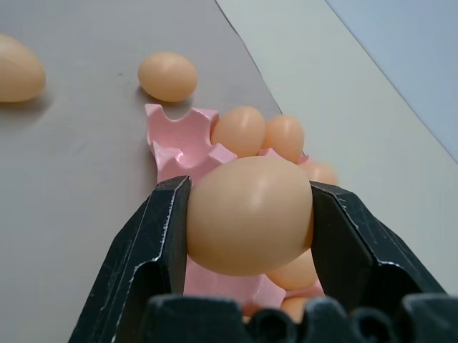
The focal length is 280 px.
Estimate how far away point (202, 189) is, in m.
0.090
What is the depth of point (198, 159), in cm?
20.3
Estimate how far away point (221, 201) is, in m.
0.084
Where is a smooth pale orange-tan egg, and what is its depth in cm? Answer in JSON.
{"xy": [250, 206], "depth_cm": 8.1}
